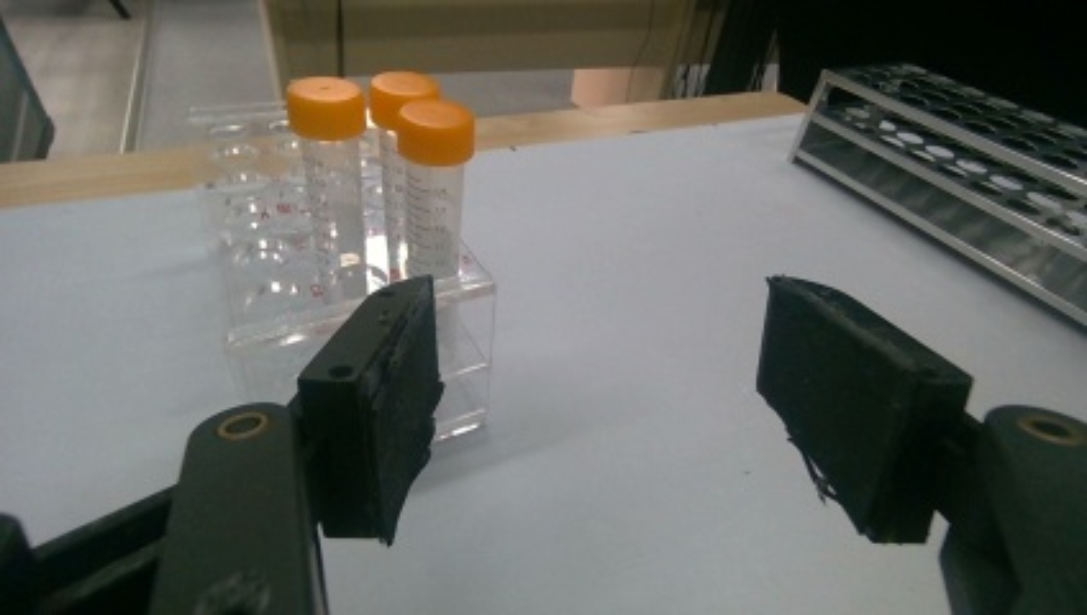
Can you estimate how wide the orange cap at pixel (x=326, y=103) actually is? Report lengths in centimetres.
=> 2.0
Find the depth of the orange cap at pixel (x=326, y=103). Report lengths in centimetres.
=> 15.0
